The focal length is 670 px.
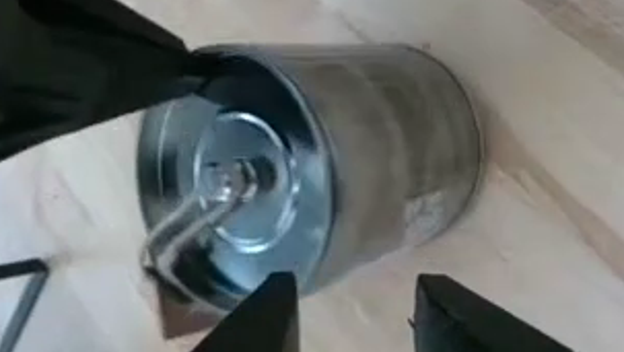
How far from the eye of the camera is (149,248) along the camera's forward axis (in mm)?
205

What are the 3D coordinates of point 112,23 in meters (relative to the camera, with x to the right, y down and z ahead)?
(-0.052, -0.039, 0.170)

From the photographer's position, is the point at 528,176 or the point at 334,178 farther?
the point at 528,176

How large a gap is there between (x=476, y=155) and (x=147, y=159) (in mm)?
112

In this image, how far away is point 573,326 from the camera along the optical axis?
22.2cm

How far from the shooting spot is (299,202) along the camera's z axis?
0.17 metres

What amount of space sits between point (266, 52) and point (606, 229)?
0.12 metres

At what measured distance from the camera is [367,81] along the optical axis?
0.19 m

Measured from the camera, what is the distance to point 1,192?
45.1 centimetres

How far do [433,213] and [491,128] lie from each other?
4.6cm

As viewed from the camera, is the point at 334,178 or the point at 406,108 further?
the point at 406,108

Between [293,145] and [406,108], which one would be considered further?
[406,108]

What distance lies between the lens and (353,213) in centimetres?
16.8

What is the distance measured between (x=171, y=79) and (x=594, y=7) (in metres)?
0.13

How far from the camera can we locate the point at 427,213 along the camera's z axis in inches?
8.06

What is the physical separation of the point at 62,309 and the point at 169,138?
0.848 ft

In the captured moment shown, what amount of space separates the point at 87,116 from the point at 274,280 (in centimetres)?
9.8

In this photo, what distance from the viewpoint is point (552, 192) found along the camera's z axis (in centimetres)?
22.4

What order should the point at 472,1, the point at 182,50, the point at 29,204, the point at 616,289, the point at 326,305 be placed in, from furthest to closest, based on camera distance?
the point at 29,204, the point at 326,305, the point at 472,1, the point at 616,289, the point at 182,50

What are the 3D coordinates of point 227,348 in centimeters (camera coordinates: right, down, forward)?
(-1.0, 2.0, 7.7)

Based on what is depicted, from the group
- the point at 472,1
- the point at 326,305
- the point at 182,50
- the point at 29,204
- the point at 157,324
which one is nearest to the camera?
the point at 182,50

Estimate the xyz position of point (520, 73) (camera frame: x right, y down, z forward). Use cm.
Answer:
(7.0, -3.5, 22.8)

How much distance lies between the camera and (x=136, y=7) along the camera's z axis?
0.35 metres
